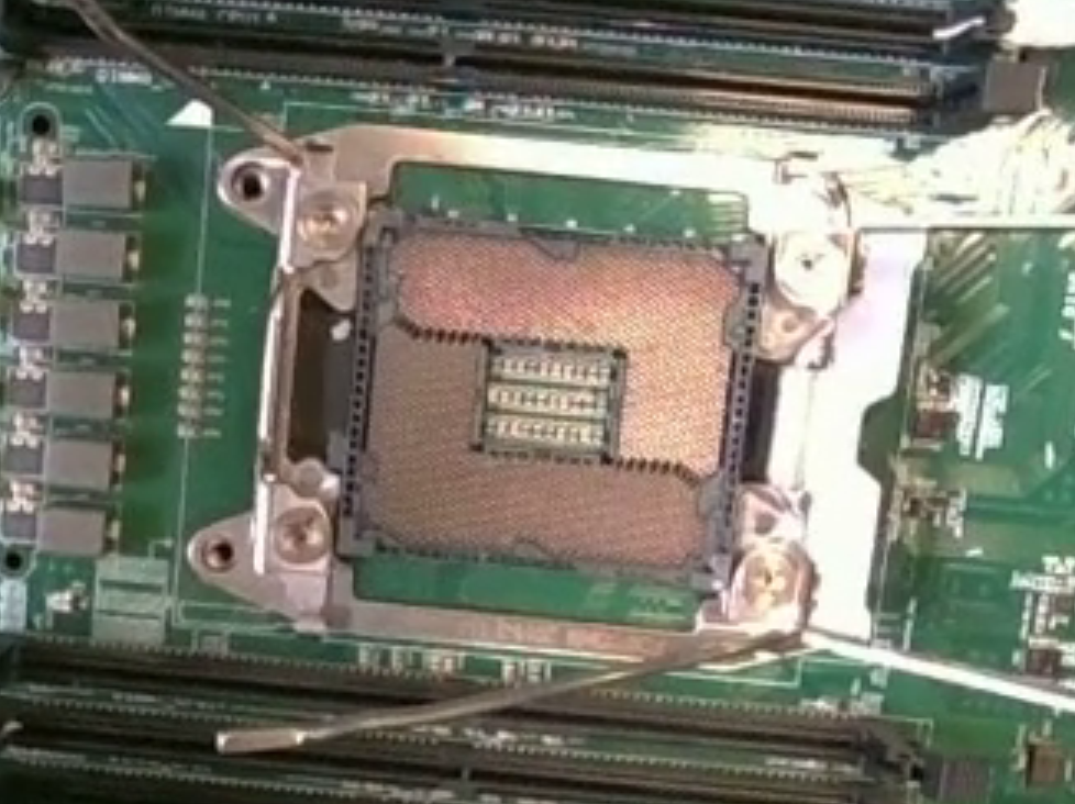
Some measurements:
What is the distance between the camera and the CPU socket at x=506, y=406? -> around 196 mm
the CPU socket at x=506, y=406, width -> around 86 mm
